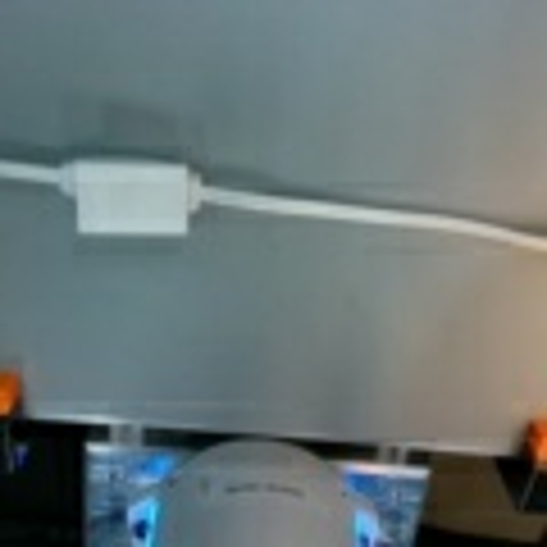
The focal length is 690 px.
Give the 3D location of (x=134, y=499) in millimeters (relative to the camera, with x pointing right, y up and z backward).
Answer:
(-117, -148, -506)

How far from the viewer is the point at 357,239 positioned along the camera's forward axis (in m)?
0.319

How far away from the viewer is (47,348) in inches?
13.34

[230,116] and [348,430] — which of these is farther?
[348,430]

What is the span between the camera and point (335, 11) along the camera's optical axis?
278 mm

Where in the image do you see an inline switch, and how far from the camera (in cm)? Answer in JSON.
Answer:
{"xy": [129, 198], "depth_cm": 28.2}

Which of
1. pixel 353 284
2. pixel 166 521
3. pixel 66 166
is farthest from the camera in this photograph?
pixel 166 521

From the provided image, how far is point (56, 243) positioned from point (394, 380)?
0.176 m

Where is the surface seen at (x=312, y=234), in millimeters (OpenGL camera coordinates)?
(8, 28, -318)

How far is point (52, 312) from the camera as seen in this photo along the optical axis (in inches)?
13.01

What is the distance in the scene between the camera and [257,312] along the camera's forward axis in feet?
1.091

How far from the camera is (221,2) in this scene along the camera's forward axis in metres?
0.276

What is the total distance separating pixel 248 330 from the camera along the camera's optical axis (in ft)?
1.103

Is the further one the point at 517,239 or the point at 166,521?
the point at 166,521

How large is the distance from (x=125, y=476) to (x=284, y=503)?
4.95 inches

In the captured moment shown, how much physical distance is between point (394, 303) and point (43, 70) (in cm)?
18.4

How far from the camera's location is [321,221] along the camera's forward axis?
316 millimetres

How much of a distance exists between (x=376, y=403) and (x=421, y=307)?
5.8 centimetres
